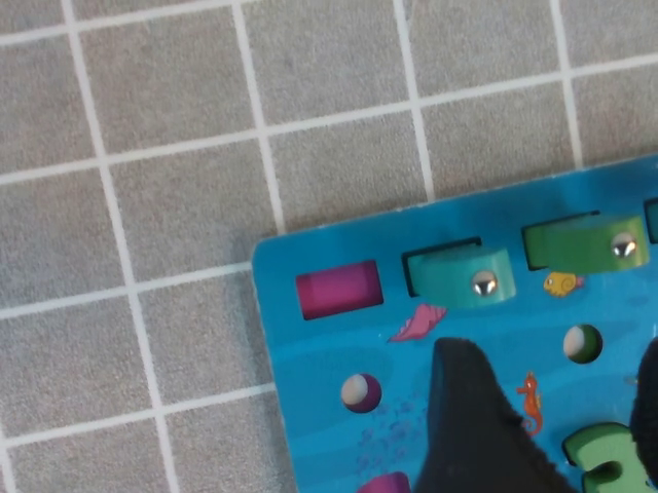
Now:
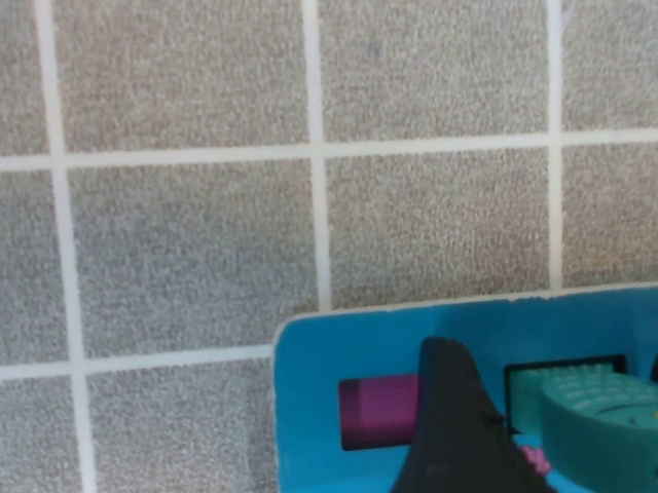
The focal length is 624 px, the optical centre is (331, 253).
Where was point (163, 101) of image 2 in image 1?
[161, 114]
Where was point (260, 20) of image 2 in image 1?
[214, 55]
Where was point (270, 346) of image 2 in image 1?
[249, 262]
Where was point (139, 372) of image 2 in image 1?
[169, 288]
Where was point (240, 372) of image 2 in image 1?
[233, 281]
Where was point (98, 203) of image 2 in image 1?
[130, 184]
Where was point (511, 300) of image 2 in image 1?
[399, 210]
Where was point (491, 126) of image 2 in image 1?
[372, 101]
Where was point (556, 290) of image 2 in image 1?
[431, 201]
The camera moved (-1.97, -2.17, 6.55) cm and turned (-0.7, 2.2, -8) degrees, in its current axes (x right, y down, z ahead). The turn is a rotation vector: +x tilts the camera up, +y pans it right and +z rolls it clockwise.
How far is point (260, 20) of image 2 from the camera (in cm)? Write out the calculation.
Same point in image 1: (214, 55)
Lens distortion: small
Corrected for the turn = (214, 55) rotated by (0.7, -2.2, 8) degrees = (218, 29)
Parallax in x = 218 - 260 = -42 px
Pixels from centre = 218 - 331 = -113 px
Depth = (focal length * move right - pixels from centre * move ahead) / parallax = (624 * (-1.97) - (-113) * 6.55) / (-42) = (-1229.28 - (-740.15)) / (-42) = -489.13 / (-42) = 11.6 cm
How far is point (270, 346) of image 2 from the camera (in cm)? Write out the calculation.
Same point in image 1: (249, 262)
Lens distortion: small
Corrected for the turn = (249, 262) rotated by (0.7, -2.2, 8) degrees = (225, 241)
Parallax in y = 241 - 346 = -105 px
Pixels from centre = 241 - 253 = -12 px
Depth = (focal length * move down - pixels from centre * move ahead) / parallax = (624 * (-2.17) - (-12) * 6.55) / (-105) = (-1354.08 - (-78.6)) / (-105) = -1275.48 / (-105) = 12.1 cm
